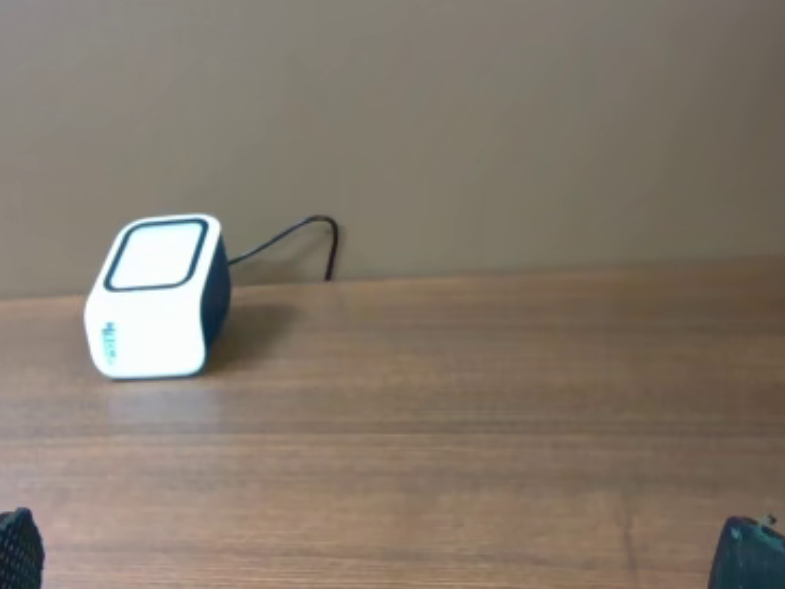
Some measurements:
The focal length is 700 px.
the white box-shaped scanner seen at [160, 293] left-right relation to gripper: left
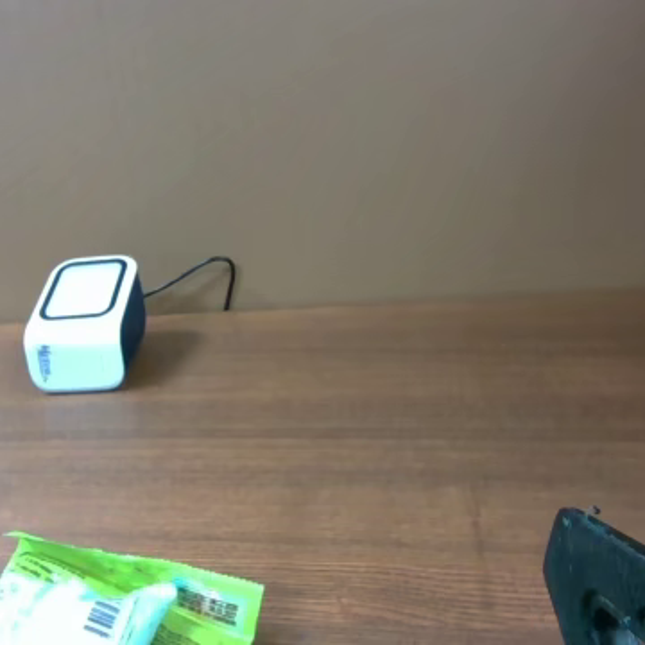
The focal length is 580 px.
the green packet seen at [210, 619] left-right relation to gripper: left
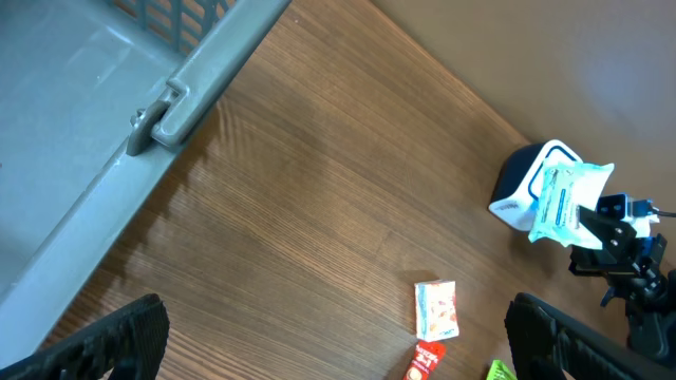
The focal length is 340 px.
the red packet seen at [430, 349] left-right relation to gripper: right
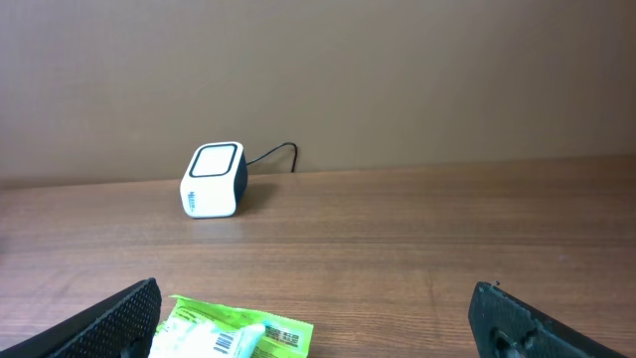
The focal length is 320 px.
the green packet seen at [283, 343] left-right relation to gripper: left
